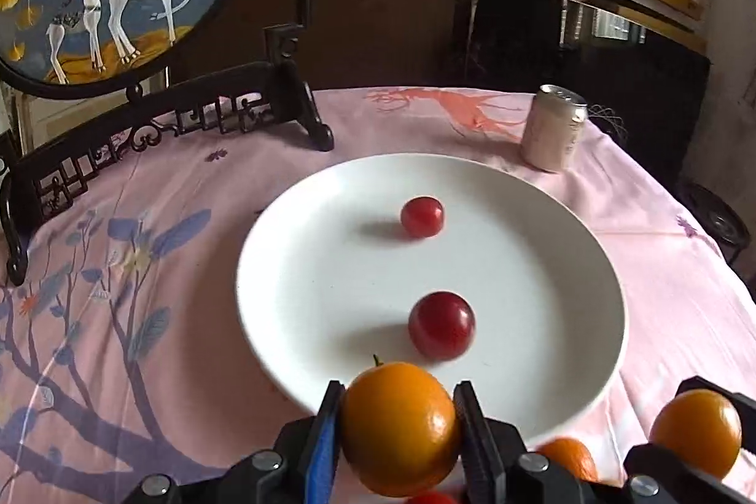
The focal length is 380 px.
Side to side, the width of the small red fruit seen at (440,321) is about 36 mm.
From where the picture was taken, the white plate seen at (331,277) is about 253 mm away.
